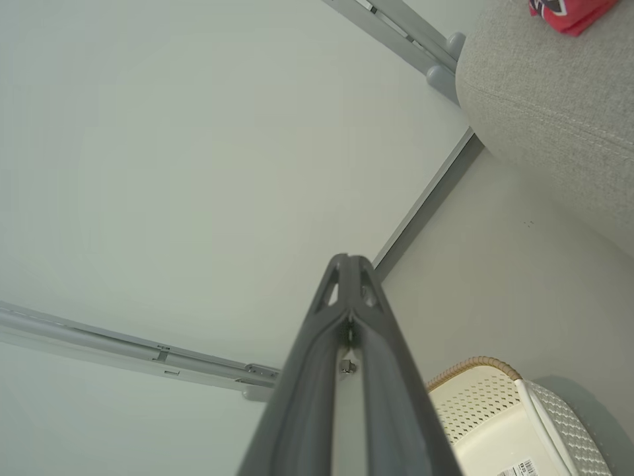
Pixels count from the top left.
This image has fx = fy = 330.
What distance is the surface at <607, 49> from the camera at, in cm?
18.1
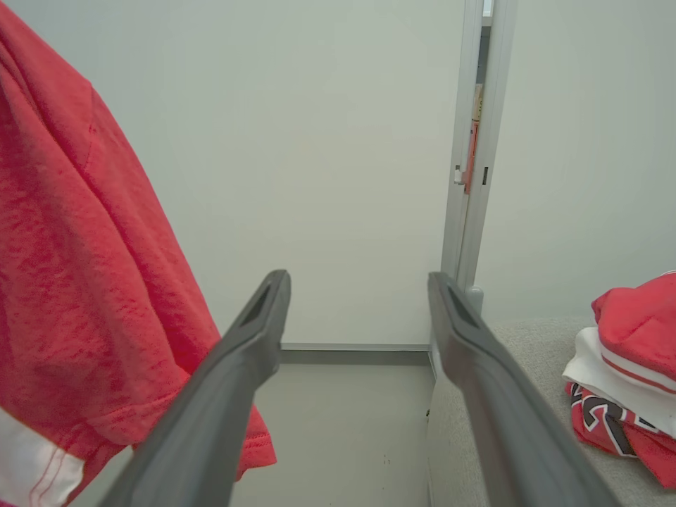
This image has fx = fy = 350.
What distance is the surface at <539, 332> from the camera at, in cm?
41.7
